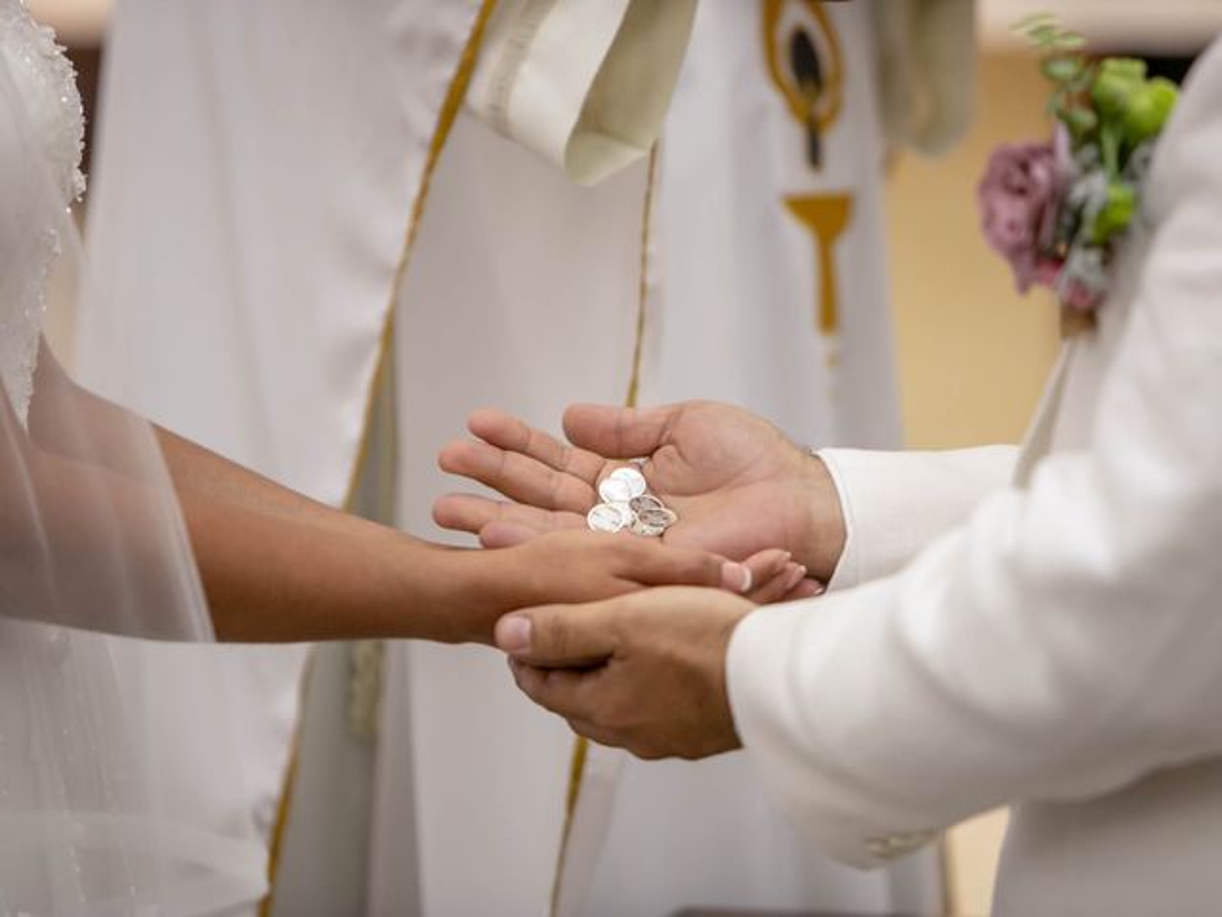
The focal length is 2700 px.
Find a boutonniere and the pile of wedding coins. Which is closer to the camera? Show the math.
Boutonniere: pixel (1074, 172), depth ≈ 111.3 cm
Pile of wedding coins: pixel (629, 507), depth ≈ 137.6 cm
Compare the depths: 111.3 < 137.6
Answer: boutonniere
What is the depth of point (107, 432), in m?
1.245
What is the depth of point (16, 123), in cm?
119.7
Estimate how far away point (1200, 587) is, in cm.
103.1
